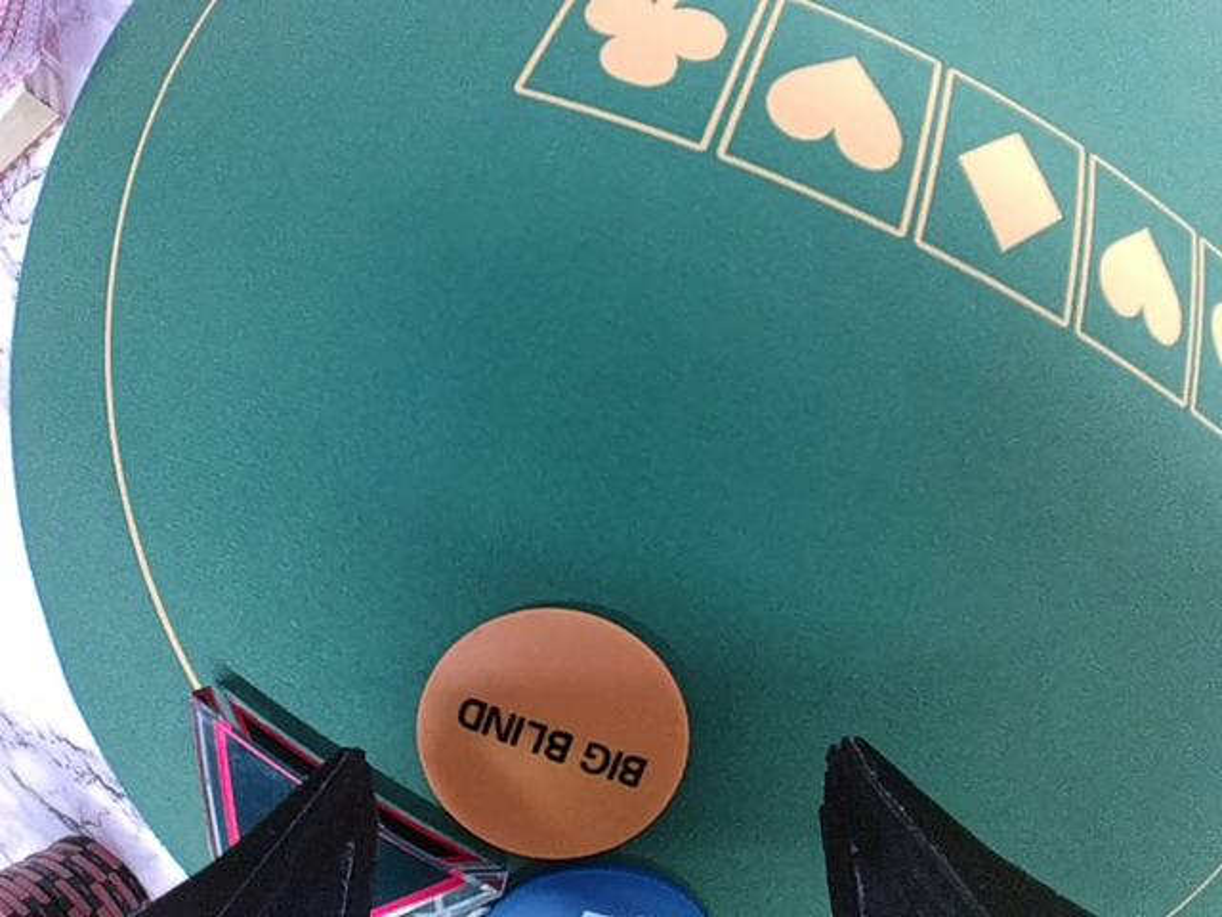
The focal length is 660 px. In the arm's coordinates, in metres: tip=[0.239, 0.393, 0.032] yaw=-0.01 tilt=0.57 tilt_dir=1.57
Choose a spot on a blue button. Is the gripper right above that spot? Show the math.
Blue button: pixel (583, 889)
Going straight down, the gripper lands at: (602, 756)
Offset right in the image ≈ -0.005 m
Offset up in the image ≈ -0.029 m
Image right, in the arm's axes = (cos(yaw), sin(yaw)) = (cos(-0.01), sin(-0.01)) = (1.000, -0.010)
Image up, in the arm's axes = (-sin(yaw), cos(yaw)) = (0.010, 1.000)
Move = offset right × image right + offset up × image up = -0.005 × (1.000, -0.010) + (-0.029) × (0.010, 1.000) = (-0.005, -0.029) m
Goal = tip + move = (0.239, 0.393) + (-0.005, -0.029) = (0.234, 0.364) m
Distance to move = √((-0.005)² + (-0.029)²) = 0.029 m
Lined up (within 0.02 m)? 0.029 ≥ 0.02, so no
